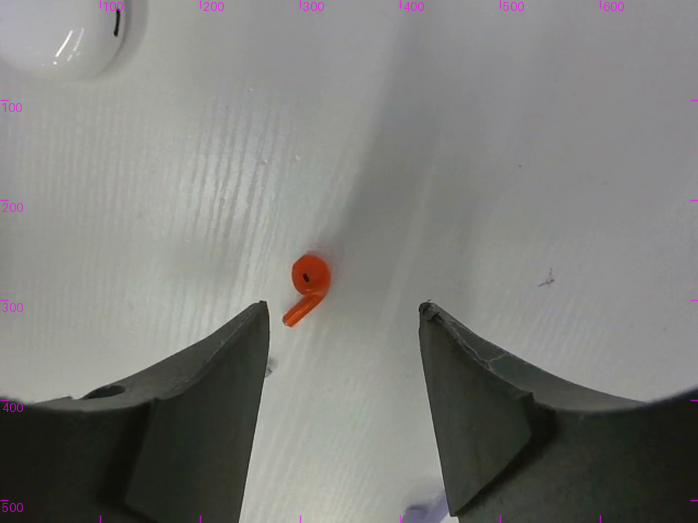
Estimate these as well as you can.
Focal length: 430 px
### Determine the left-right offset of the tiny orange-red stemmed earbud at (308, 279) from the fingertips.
15 mm left

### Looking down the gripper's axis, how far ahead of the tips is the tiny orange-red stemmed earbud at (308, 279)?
approximately 23 mm

